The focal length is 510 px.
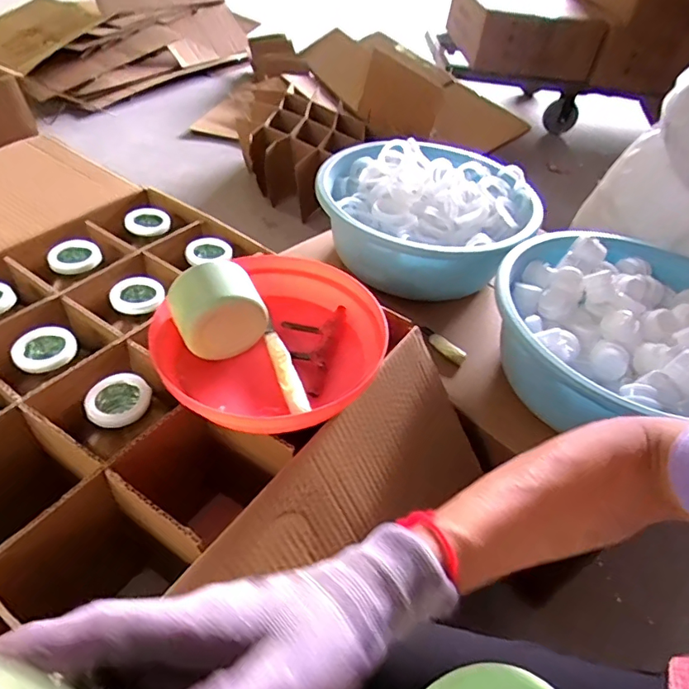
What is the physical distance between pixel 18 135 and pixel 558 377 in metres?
1.135

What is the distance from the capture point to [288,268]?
59.6 cm

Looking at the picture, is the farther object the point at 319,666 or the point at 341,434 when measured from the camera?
the point at 341,434

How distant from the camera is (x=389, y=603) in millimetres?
223

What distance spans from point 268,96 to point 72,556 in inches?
78.35

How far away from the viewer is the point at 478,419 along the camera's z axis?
2.461 ft

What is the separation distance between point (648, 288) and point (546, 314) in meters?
0.185

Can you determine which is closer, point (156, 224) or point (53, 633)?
point (53, 633)

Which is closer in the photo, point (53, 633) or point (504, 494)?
point (53, 633)

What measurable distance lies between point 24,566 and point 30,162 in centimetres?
61.8

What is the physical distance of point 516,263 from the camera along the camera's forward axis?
80.6cm

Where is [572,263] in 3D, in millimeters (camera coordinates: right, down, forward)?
(367, -129, 816)

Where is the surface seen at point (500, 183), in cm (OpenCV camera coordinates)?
(31.4, -32.4, 102.5)

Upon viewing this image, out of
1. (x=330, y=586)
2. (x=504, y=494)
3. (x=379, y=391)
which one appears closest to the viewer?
(x=330, y=586)

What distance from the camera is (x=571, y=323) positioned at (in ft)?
2.439

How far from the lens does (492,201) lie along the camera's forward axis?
3.138ft

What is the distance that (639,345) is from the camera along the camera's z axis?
2.266 feet

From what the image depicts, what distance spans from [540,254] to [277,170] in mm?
1059

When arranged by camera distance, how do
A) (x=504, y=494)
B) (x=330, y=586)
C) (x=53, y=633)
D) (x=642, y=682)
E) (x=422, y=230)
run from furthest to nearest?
(x=422, y=230) → (x=642, y=682) → (x=504, y=494) → (x=330, y=586) → (x=53, y=633)

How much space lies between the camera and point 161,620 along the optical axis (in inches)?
7.54

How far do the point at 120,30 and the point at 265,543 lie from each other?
261.8 centimetres

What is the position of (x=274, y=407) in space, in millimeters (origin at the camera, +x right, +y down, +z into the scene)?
(-68, 61, 492)

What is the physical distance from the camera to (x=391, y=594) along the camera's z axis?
0.742 ft
